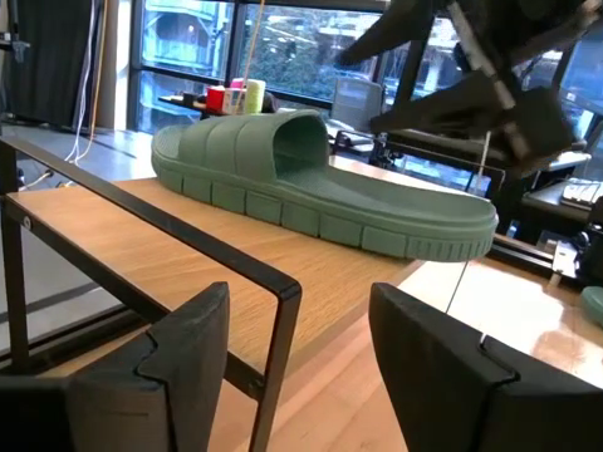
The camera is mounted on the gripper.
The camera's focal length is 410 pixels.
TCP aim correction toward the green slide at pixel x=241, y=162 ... left 2.3 centimeters, up 1.3 centimeters
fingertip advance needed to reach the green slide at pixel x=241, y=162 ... 13.3 centimeters
